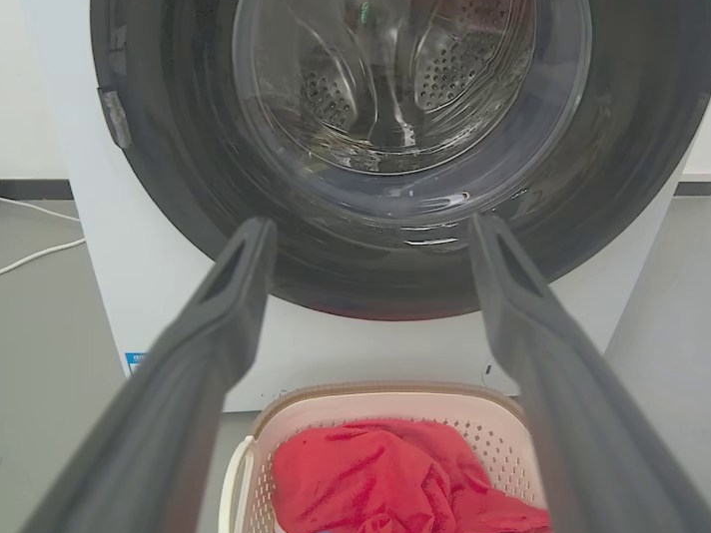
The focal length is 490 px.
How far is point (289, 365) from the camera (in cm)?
58.6
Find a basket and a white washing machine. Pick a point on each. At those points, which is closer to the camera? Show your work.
Basket: pixel (462, 405), depth ≈ 54.5 cm
White washing machine: pixel (378, 43), depth ≈ 44.8 cm
Comparison: 44.8 < 54.5
Answer: white washing machine
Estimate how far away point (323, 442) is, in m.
0.502
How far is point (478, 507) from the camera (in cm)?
49.8
